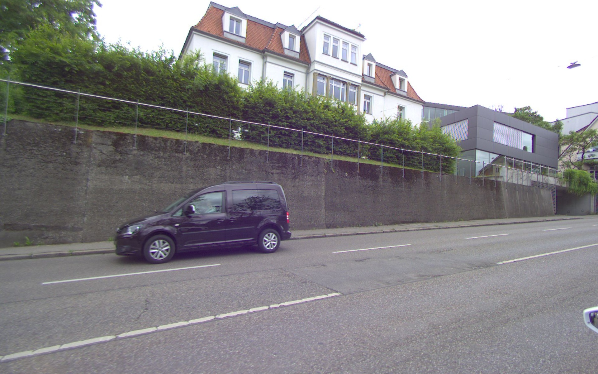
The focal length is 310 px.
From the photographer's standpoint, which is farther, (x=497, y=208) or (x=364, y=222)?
(x=497, y=208)

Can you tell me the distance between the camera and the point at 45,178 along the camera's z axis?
8.83m

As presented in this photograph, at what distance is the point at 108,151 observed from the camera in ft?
31.8

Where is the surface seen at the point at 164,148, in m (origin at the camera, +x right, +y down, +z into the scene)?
(-4.70, -1.33, 10.51)

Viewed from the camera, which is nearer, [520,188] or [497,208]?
[497,208]

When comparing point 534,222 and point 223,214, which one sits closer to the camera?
point 223,214

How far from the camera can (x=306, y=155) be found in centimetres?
1355

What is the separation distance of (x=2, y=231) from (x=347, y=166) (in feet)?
40.4

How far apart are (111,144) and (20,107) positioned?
8472 millimetres

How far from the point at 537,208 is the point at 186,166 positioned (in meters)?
26.3

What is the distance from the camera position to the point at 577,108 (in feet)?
248

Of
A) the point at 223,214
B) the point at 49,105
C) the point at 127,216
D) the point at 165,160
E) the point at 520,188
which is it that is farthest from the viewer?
the point at 520,188

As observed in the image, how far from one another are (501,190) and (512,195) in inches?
56.9

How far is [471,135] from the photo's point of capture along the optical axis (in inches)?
1218

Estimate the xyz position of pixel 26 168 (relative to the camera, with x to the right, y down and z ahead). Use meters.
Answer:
(-7.77, -0.57, 8.66)

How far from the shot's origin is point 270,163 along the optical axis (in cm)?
1253

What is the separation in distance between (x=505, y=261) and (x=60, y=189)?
11761 mm

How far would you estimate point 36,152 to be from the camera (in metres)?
8.82

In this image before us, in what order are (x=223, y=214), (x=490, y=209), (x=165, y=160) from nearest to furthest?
1. (x=223, y=214)
2. (x=165, y=160)
3. (x=490, y=209)

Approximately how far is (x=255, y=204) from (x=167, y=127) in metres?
7.92

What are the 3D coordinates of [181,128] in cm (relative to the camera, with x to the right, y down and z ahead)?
(-541, -263, 1382)

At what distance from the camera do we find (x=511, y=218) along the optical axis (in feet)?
62.6

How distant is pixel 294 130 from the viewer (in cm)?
1592
